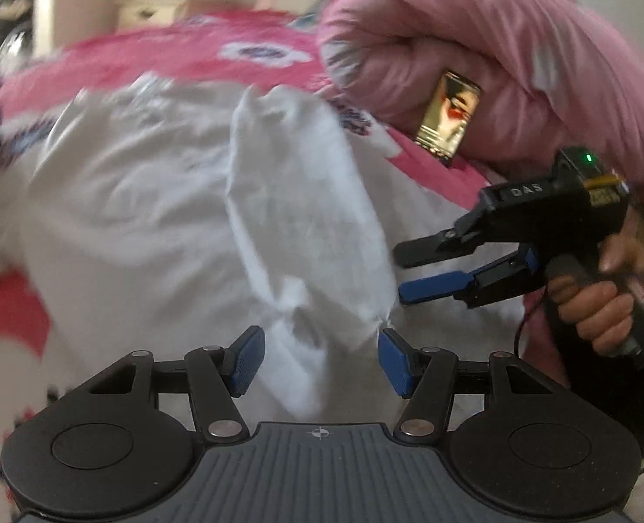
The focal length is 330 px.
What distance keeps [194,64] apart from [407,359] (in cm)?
67.6

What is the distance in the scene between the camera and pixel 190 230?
238 millimetres

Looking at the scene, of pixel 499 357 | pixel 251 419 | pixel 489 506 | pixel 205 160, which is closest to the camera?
pixel 489 506

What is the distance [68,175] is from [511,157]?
25.15 inches

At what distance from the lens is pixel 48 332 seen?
0.512 feet

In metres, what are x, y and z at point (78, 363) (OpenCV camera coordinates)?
(-0.150, 0.063, 0.153)

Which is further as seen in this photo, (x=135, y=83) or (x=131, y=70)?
(x=131, y=70)

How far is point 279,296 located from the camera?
220 millimetres

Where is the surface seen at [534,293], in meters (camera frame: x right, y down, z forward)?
(0.244, 0.037, 0.319)

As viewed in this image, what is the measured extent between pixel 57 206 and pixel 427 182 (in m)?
0.415

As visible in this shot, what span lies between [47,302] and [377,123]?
0.488 m

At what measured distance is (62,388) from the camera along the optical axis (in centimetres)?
14.0

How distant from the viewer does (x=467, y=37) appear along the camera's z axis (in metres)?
0.380

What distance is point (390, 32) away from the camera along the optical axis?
410 mm

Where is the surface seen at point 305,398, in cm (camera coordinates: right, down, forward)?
(-0.9, 7.9, 17.9)

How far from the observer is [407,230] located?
0.312 m

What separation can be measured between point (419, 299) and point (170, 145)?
28.7 cm

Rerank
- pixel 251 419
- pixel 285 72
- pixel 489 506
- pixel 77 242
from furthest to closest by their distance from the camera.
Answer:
1. pixel 285 72
2. pixel 77 242
3. pixel 251 419
4. pixel 489 506

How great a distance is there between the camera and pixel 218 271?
221mm

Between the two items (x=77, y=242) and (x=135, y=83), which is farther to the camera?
(x=135, y=83)

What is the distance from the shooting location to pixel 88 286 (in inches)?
7.10

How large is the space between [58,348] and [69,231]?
9.7 centimetres

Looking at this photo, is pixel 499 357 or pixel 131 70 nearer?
pixel 499 357
